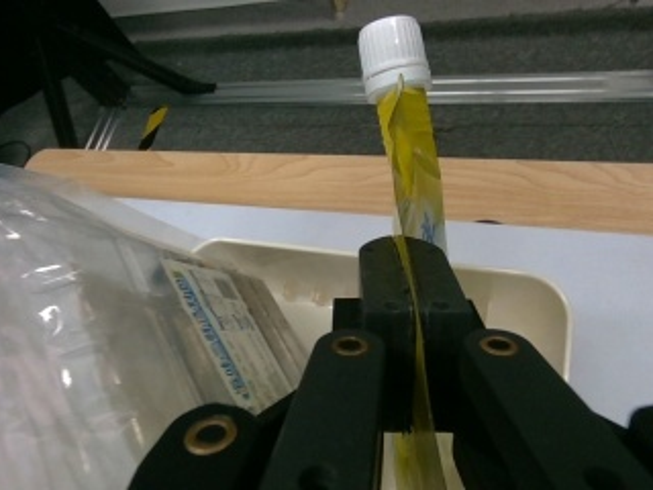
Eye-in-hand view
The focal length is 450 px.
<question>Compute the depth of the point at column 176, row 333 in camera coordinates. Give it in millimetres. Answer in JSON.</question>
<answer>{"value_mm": 190}</answer>
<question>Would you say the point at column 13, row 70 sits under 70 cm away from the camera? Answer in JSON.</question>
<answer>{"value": false}</answer>
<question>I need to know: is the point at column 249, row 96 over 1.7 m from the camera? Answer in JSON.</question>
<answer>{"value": false}</answer>
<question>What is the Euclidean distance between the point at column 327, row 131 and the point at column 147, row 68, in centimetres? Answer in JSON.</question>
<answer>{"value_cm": 58.7}</answer>
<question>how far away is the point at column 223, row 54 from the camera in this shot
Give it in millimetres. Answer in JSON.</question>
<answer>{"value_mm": 1468}</answer>
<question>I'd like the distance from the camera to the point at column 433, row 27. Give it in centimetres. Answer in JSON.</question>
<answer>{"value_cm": 124.6}</answer>
